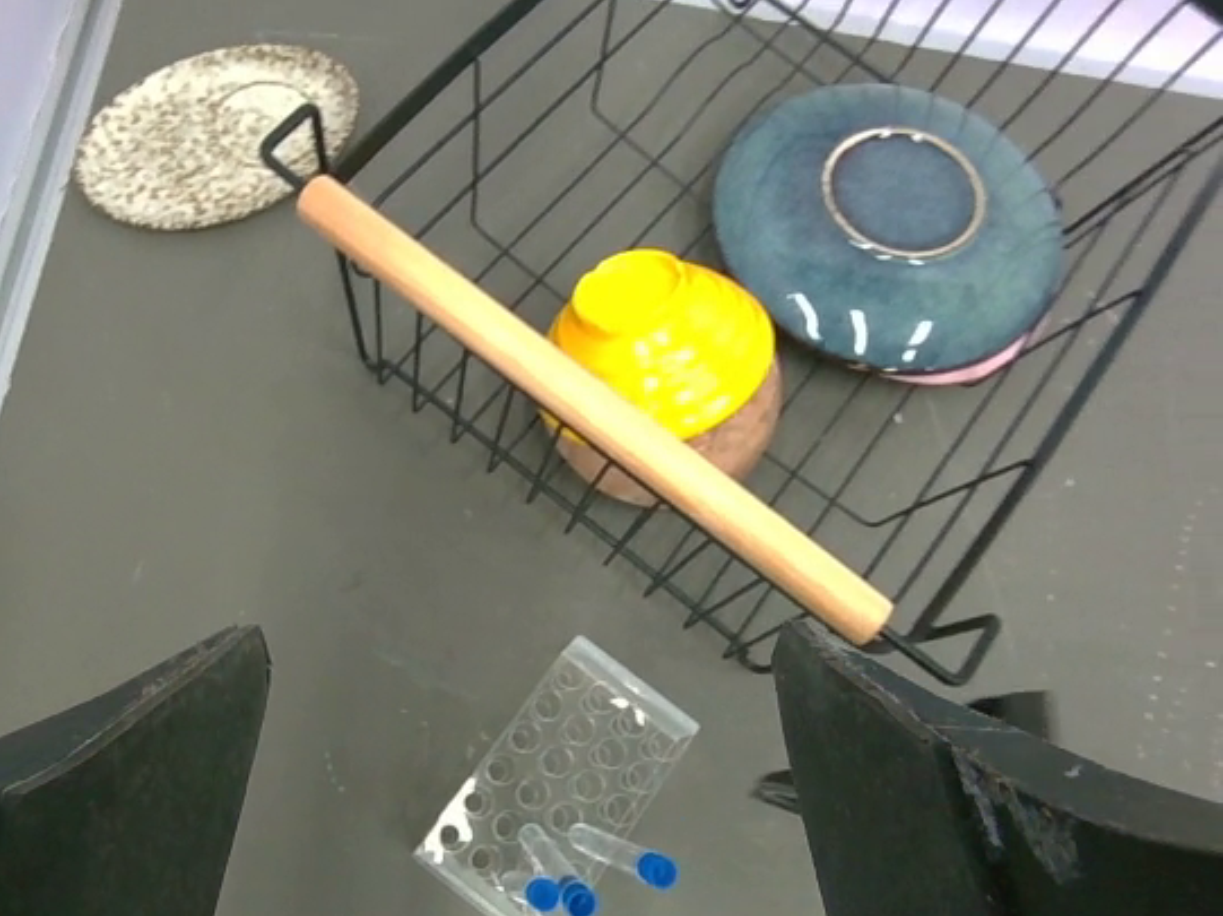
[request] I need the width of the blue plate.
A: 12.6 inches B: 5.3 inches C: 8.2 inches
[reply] C: 8.2 inches
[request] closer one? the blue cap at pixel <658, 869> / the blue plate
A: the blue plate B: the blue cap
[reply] B: the blue cap
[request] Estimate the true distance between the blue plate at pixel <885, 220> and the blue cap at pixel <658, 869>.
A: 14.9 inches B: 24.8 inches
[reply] A: 14.9 inches
